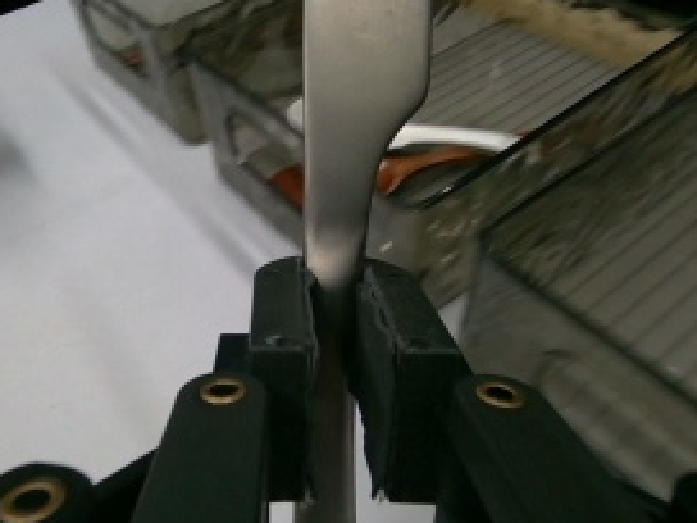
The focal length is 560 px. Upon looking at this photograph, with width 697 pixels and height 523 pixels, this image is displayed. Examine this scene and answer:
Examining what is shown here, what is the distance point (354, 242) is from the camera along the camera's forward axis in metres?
0.095

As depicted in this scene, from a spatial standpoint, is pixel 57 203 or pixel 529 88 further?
pixel 529 88

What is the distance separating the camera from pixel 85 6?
0.342m

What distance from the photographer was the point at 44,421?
0.214 m

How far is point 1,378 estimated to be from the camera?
0.227 metres

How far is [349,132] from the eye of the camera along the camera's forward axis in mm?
90

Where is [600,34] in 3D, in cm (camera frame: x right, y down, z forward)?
(15.6, -14.2, 37.1)

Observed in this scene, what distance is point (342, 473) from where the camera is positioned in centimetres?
9.6

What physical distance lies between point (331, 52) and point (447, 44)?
336 mm

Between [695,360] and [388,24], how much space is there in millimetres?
206

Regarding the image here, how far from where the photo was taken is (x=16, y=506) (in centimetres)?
5.0

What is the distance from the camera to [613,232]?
274mm

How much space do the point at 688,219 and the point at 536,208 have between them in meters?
0.130

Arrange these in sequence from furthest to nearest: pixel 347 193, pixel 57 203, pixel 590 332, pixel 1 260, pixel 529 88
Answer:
1. pixel 529 88
2. pixel 57 203
3. pixel 1 260
4. pixel 590 332
5. pixel 347 193

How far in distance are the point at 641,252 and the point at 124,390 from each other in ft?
0.772

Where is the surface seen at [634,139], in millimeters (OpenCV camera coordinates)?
(104, -45, 220)

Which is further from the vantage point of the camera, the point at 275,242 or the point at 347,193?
the point at 275,242

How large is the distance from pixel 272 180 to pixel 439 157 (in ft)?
0.301

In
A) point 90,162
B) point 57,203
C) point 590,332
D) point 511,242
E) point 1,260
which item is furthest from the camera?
point 90,162

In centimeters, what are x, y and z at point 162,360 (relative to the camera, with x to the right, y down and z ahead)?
(-8.0, 4.3, 23.3)

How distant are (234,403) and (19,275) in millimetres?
254

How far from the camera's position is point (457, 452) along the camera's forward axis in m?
0.069

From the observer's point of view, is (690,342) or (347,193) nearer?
(347,193)
